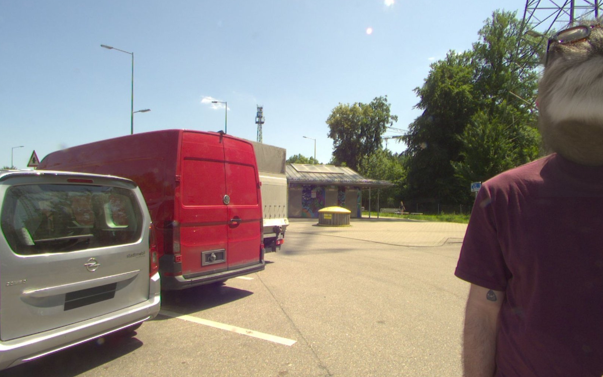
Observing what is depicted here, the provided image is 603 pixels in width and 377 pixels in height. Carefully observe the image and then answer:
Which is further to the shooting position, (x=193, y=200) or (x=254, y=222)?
(x=254, y=222)

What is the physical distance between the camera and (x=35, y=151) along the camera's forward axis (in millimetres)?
15958

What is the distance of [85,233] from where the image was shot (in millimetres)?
3219

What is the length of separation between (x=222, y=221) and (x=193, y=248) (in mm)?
618

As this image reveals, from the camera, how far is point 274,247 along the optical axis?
30.3 feet

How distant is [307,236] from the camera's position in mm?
16353

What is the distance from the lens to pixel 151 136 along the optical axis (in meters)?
5.25

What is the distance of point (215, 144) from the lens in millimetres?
5420

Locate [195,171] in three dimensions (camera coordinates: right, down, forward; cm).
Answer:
(-149, -22, 509)

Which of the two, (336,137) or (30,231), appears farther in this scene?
(336,137)

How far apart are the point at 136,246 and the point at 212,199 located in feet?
5.42

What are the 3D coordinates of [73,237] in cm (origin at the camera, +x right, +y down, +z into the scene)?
(-198, 41, 308)

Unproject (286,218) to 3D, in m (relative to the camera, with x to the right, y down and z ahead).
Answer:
(-0.40, 0.76, 9.53)

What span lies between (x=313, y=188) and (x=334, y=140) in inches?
1604

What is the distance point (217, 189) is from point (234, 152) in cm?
70

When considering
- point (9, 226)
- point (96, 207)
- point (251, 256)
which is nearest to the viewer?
point (9, 226)

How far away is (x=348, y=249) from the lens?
39.7 feet

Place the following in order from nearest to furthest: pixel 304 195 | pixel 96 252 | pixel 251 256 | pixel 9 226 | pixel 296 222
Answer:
pixel 9 226
pixel 96 252
pixel 251 256
pixel 296 222
pixel 304 195

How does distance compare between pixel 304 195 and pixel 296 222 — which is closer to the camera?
pixel 296 222

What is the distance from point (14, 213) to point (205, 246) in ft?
8.25

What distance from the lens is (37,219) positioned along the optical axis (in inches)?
125

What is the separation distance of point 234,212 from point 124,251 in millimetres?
2218

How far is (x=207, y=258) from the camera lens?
203 inches
